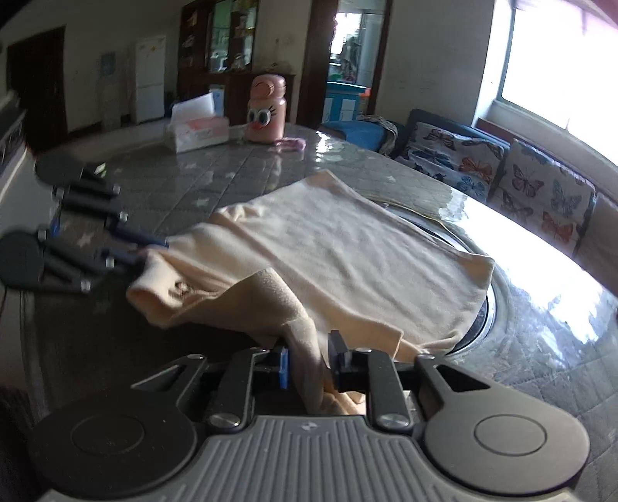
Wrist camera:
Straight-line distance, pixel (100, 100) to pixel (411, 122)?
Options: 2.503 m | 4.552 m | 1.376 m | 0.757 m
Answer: 4.552 m
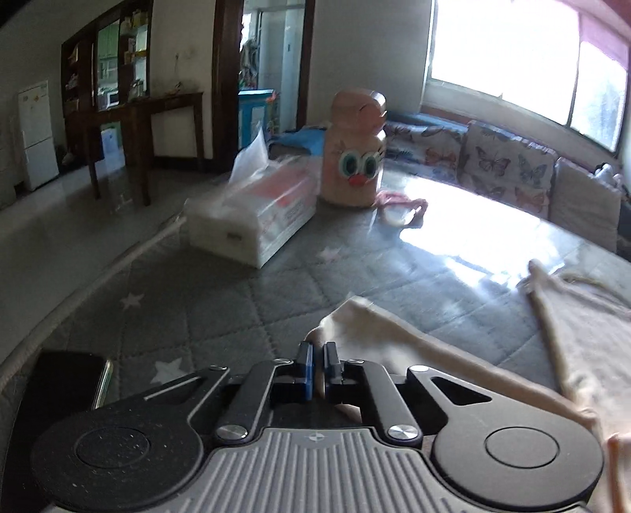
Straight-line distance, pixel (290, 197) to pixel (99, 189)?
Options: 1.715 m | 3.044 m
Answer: 3.044 m
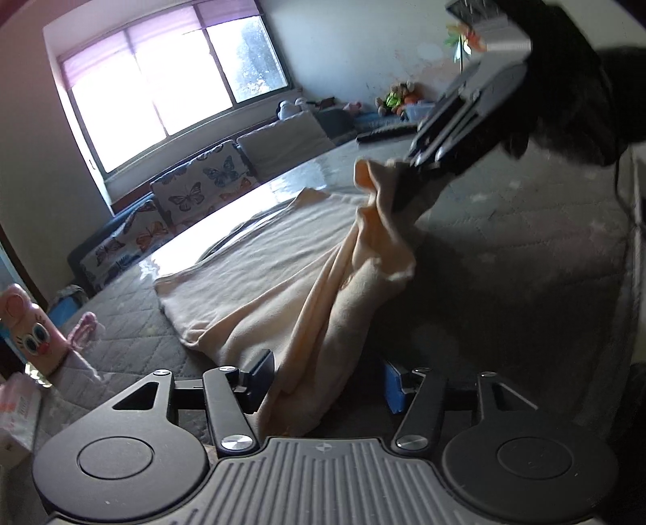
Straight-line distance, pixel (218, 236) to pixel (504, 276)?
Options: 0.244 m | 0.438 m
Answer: 0.438 m
